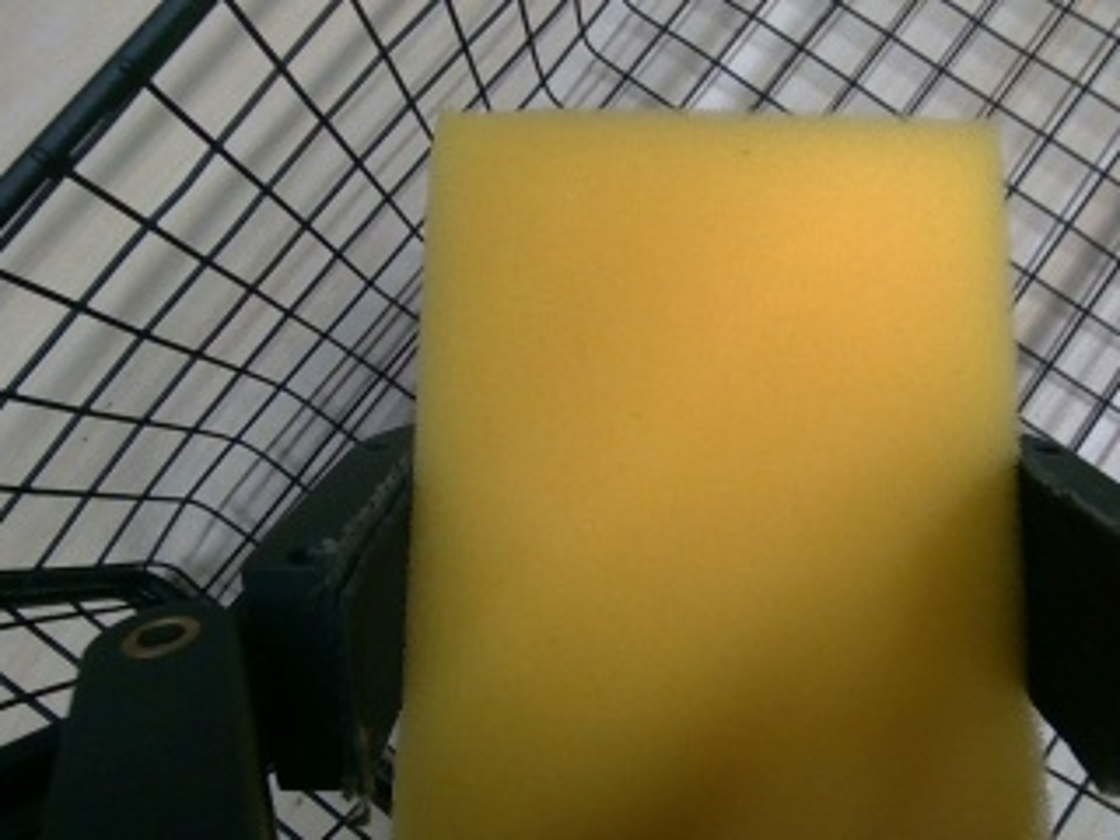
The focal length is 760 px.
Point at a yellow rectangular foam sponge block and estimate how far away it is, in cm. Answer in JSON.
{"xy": [712, 607], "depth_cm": 7.7}
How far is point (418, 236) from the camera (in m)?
0.148
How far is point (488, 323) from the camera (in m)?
0.079
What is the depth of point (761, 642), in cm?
7.7
